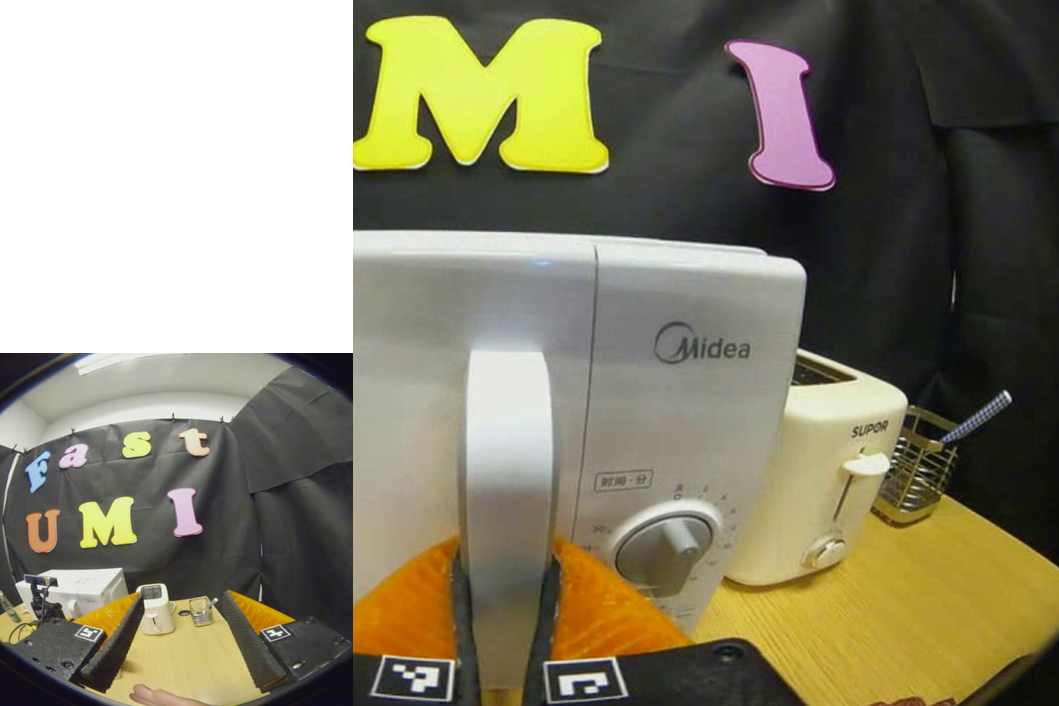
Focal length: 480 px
- What is the distance between the camera and the spot at pixel (544, 600)?
- About 9.2 centimetres.
- The white microwave oven at (696, 385) — depth?
- About 13.7 centimetres.
- The microwave door handle at (510, 474) or the control dial at (663, 548), which one's closer?
- The microwave door handle.
- What's the depth of the spot at pixel (825, 385) in this frame?
- About 31.0 centimetres.
- Find the real distance, not the image one, between the control dial at (663, 548) and the cream toaster at (827, 474).
- About 15.7 centimetres.
- Is the distance from the camera to the spot at pixel (756, 87) smaller than the distance from the camera to the cream toaster at (827, 474)? (yes/no)
- No.
- Please report the distance between the lens and the spot at pixel (608, 414).
- About 12.6 centimetres.
- how far is the white microwave oven at (696, 385) from the microwave door handle at (510, 474) in real life
- About 6.3 centimetres.
